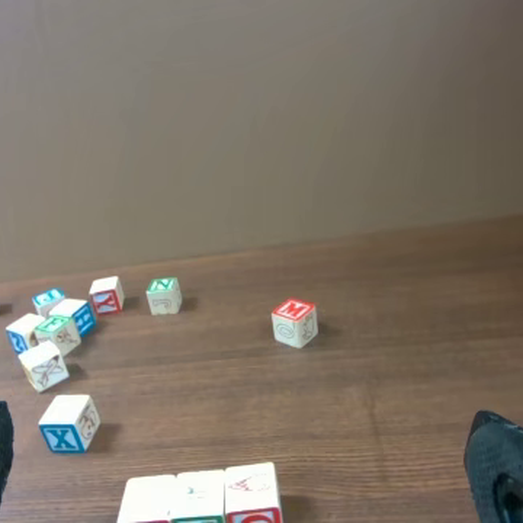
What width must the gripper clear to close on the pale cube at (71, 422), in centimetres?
about 4.4 centimeters
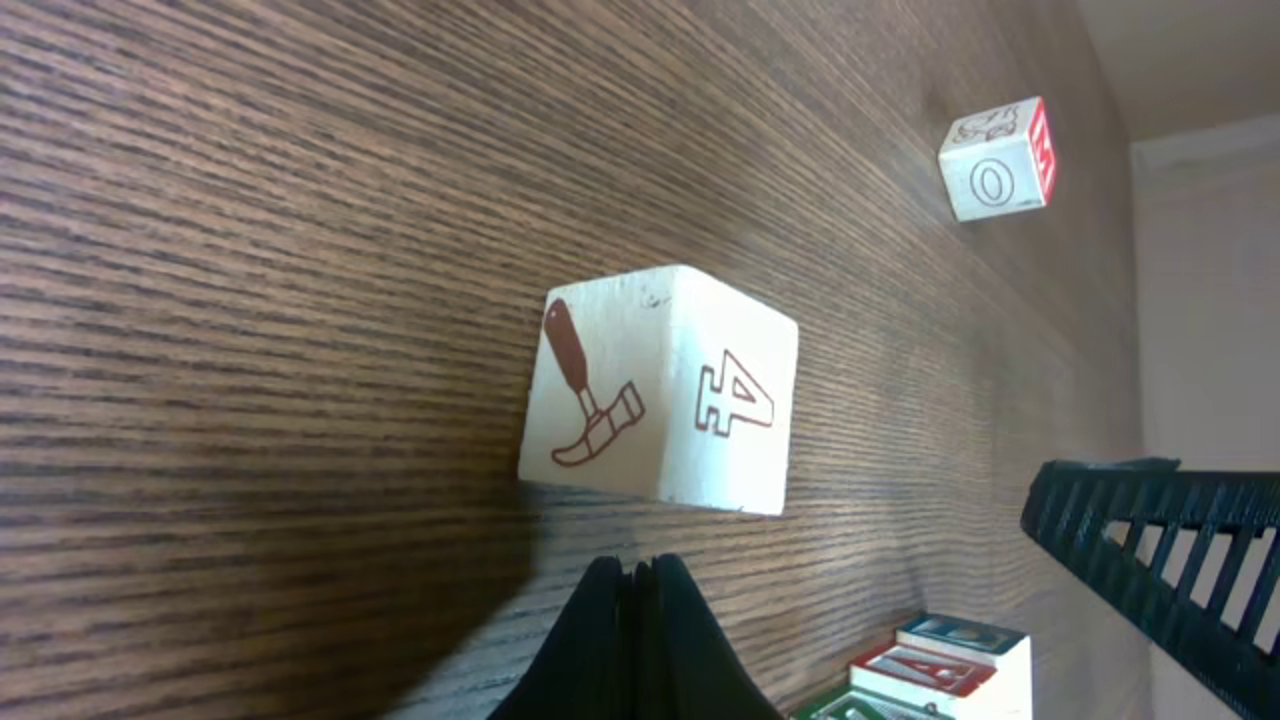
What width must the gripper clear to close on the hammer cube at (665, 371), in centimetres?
about 3.9 centimeters
